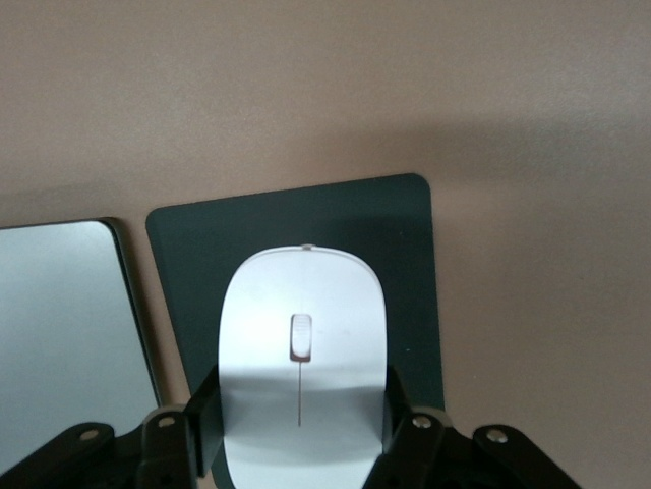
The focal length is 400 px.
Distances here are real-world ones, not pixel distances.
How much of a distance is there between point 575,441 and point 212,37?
33.2cm

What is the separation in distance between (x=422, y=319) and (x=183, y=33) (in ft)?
0.675

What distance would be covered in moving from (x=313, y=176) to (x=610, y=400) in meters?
0.237

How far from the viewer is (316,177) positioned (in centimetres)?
21.9

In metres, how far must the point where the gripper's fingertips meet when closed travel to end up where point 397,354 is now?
0.097

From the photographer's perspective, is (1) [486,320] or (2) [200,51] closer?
(2) [200,51]

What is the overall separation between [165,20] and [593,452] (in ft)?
1.212

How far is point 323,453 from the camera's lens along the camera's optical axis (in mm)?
135

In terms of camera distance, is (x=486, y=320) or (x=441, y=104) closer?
(x=441, y=104)

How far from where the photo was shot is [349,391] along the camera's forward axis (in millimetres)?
130

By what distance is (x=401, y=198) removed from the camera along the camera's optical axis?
0.722 feet

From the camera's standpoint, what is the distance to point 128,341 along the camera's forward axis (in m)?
0.235

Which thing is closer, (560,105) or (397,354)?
(560,105)

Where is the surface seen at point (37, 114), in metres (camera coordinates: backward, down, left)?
(-0.214, -0.073, 0.159)

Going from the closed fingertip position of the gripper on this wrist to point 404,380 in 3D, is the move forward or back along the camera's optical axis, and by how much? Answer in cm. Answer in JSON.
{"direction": "forward", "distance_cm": 8.6}

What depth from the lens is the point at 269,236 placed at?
0.748ft

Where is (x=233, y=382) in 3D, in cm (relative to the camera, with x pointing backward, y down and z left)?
(-13.2, 4.5, 3.2)

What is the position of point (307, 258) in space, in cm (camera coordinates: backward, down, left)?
(-13.0, 0.3, 0.7)

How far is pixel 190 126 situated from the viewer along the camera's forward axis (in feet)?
0.701

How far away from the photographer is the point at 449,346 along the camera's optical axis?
0.801 feet

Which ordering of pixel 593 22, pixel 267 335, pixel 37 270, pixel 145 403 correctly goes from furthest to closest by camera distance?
pixel 145 403 → pixel 37 270 → pixel 593 22 → pixel 267 335

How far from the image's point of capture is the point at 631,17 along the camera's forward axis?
0.639ft

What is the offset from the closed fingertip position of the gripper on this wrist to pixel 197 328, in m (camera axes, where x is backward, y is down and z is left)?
(-0.081, -0.013, 0.071)

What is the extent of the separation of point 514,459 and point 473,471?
0.011 meters

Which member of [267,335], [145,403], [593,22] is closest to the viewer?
[267,335]

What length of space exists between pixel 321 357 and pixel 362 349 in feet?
0.044

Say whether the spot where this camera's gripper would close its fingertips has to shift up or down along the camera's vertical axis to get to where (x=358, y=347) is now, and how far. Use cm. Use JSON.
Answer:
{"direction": "up", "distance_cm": 3.0}
